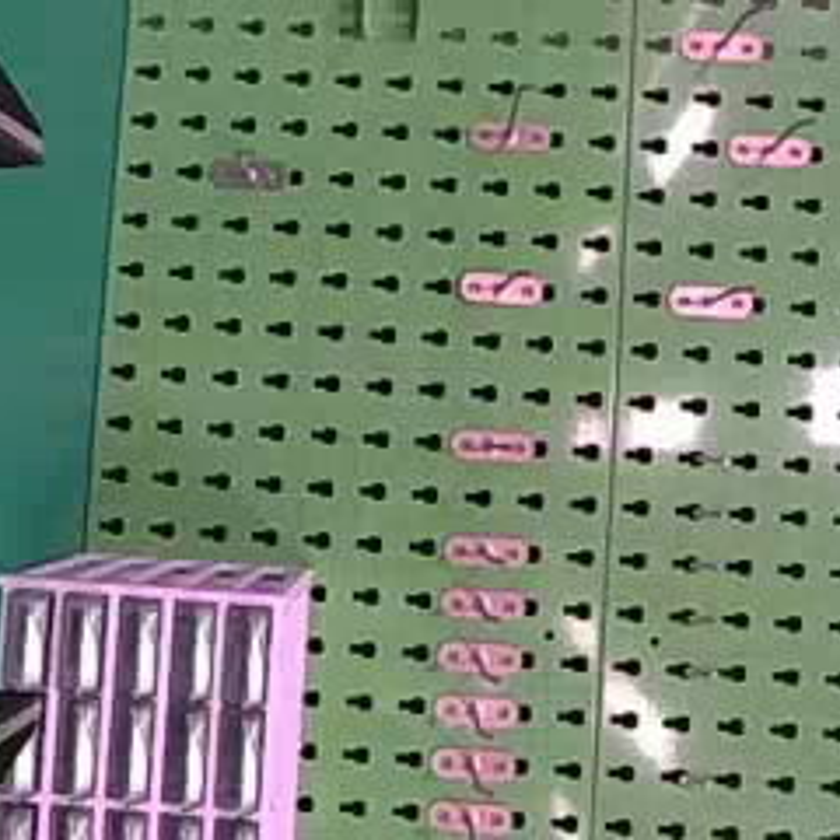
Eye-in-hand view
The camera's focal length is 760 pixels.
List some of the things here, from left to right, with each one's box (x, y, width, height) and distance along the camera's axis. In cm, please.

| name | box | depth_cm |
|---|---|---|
| pink pegboard hook | [430, 746, 88, 48] | 70.5 |
| pink pegboard hook | [434, 693, 91, 45] | 70.6 |
| pink pegboard hook | [438, 640, 90, 42] | 70.7 |
| pink pegboard hook | [441, 588, 87, 35] | 71.2 |
| pink pegboard hook | [444, 536, 92, 31] | 71.4 |
| pink pegboard hook | [452, 430, 94, 32] | 71.8 |
| pink pegboard hook | [458, 270, 95, 38] | 71.9 |
| pink pegboard hook | [469, 84, 84, 70] | 72.7 |
| pink pegboard hook | [668, 284, 95, 38] | 71.5 |
| pink pegboard hook | [679, 28, 95, 35] | 72.6 |
| pink pegboard hook | [728, 133, 91, 35] | 71.8 |

